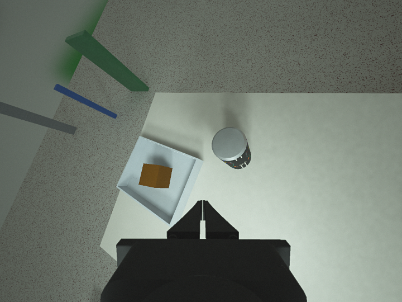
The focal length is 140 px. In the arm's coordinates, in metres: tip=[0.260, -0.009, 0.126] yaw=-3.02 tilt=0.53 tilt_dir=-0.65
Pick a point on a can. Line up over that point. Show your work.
Can: at (231, 148)
Going straight down, the gripper lands at: (237, 196)
Gap right in the image ≈ 0.015 m, after correcting for the viewing angle (in raw pixels, the point is left of the landing spot)
Gap up in the image ≈ 0.089 m
Image right, in the arm's axes = (cos(yaw), sin(yaw)) = (cos(-3.02), sin(-3.02)) = (-0.993, -0.121)
Image up, in the arm's axes = (-sin(yaw), cos(yaw)) = (0.121, -0.993)
Move = gap right × image right + gap up × image up = 0.015 × (-0.993, -0.121) + 0.089 × (0.121, -0.993) = (-0.004, -0.090) m
Goal = tip + move = (0.260, -0.009) + (-0.004, -0.090) = (0.256, -0.099) m
Length of the move = √((-0.004)² + (-0.090)²) = 0.090 m
Lined up before the move (within 0.02 m)? 0.090 ≥ 0.02, so no
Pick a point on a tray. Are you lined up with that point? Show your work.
Tray: at (160, 196)
Going straight down, the gripper lands at: (237, 196)
Gap right in the image ≈ -0.231 m
Gap up in the image ≈ -0.007 m
Image right, in the arm's axes = (cos(yaw), sin(yaw)) = (cos(-3.02), sin(-3.02)) = (-0.993, -0.121)
Image up, in the arm's axes = (-sin(yaw), cos(yaw)) = (0.121, -0.993)
Move = gap right × image right + gap up × image up = -0.231 × (-0.993, -0.121) + (-0.007) × (0.121, -0.993) = (0.229, 0.035) m
Goal = tip + move = (0.260, -0.009) + (0.229, 0.035) = (0.489, 0.026) m
Length of the move = √(0.229² + 0.035²) = 0.232 m
Lined up (within 0.02 m)? 0.232 ≥ 0.02, so no
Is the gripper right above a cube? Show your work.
Cube: at (155, 176)
Going straight down, the gripper lands at: (237, 196)
Gap right in the image ≈ -0.205 m
Gap up in the image ≈ 0.049 m
Image right, in the arm's axes = (cos(yaw), sin(yaw)) = (cos(-3.02), sin(-3.02)) = (-0.993, -0.121)
Image up, in the arm's axes = (-sin(yaw), cos(yaw)) = (0.121, -0.993)
Move = gap right × image right + gap up × image up = -0.205 × (-0.993, -0.121) + 0.049 × (0.121, -0.993) = (0.209, -0.024) m
Goal = tip + move = (0.260, -0.009) + (0.209, -0.024) = (0.469, -0.033) m
Length of the move = √(0.209² + (-0.024)²) = 0.210 m
Lined up (within 0.02 m)? 0.210 ≥ 0.02, so no
